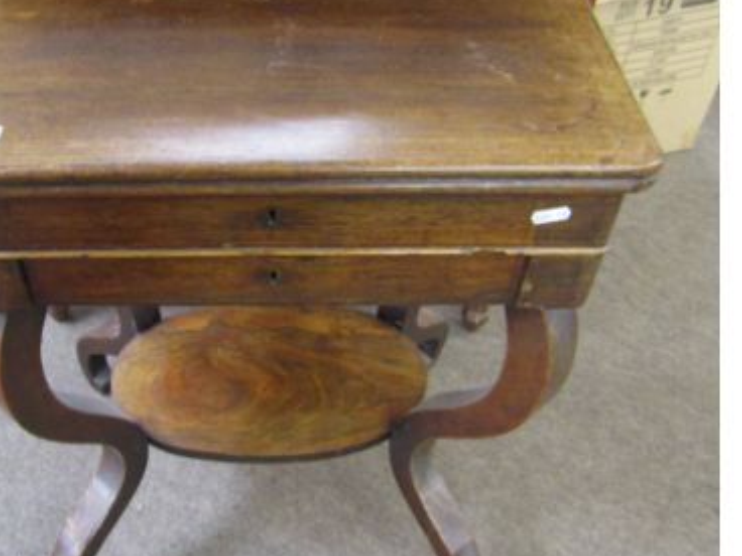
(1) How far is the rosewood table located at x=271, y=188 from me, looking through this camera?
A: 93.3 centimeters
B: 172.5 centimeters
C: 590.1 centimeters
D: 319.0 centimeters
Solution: A: 93.3 centimeters
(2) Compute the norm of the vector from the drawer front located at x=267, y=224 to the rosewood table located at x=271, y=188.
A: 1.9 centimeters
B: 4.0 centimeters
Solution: B: 4.0 centimeters
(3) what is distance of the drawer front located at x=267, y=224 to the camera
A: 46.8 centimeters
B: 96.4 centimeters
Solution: B: 96.4 centimeters
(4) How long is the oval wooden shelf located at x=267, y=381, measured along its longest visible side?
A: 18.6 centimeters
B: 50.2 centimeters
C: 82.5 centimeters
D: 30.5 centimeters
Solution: D: 30.5 centimeters
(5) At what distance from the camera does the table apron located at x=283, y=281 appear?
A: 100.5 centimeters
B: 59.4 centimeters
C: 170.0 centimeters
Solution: A: 100.5 centimeters
